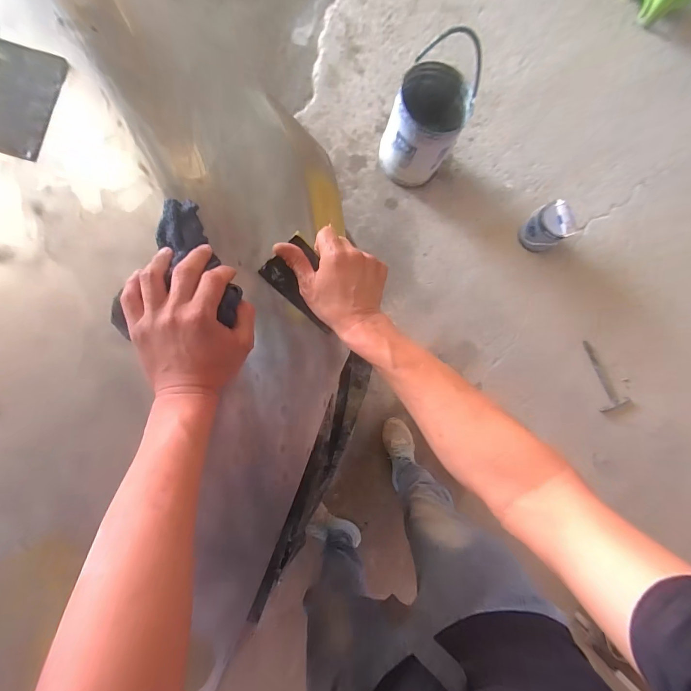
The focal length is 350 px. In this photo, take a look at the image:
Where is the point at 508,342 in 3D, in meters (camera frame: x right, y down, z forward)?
(0.727, -0.012, 1.545)

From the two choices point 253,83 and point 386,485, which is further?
point 253,83

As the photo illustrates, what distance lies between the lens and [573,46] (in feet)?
6.014

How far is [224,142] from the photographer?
42.3 centimetres

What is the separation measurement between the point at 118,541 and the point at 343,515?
1.322 m

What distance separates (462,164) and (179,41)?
1.474 metres

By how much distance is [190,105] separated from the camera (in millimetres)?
416

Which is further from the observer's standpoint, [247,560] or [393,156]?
[393,156]

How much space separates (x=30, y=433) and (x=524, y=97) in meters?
2.322

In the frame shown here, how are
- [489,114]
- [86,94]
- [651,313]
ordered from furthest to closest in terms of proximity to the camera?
[489,114], [651,313], [86,94]

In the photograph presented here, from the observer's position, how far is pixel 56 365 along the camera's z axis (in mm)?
345

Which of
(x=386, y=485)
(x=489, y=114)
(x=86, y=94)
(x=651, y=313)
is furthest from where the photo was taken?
(x=489, y=114)

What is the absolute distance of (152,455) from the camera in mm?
287

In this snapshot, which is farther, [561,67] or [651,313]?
[561,67]

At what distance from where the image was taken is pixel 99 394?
355 millimetres

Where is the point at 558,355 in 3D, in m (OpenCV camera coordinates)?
(0.949, 0.044, 1.540)

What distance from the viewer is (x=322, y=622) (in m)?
0.694

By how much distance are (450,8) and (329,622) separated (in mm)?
2617

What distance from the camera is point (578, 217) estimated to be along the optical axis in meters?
1.768

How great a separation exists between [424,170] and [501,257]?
0.523 meters

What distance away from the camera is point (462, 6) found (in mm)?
1810

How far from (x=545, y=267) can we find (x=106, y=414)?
173.2cm

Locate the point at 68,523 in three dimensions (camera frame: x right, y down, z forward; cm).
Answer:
(-27.2, 17.4, 34.0)
